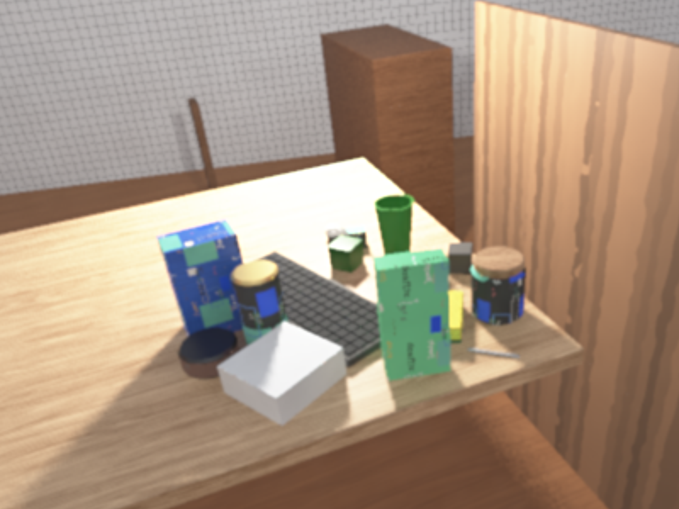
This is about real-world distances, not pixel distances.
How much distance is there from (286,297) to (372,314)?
15.6 centimetres

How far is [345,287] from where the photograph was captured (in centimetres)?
105.9

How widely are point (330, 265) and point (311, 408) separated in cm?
36.5

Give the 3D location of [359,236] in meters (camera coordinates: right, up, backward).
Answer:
(0.037, 0.032, -1.187)

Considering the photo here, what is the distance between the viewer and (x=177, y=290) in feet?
3.083

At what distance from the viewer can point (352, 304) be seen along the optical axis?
1.010 meters

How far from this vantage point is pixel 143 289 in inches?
45.53

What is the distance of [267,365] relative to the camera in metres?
0.843

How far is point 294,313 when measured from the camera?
1.003 meters

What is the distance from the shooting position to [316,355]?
0.850 meters

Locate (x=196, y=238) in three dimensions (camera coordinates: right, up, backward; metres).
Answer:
(-0.204, 0.022, -0.941)

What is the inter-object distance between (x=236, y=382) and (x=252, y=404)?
35 mm

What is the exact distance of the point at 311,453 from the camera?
784 mm

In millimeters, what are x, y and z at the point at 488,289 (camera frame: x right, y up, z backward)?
(215, -50, -910)

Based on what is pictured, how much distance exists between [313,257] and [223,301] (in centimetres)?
26.1

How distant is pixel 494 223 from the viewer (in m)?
1.712
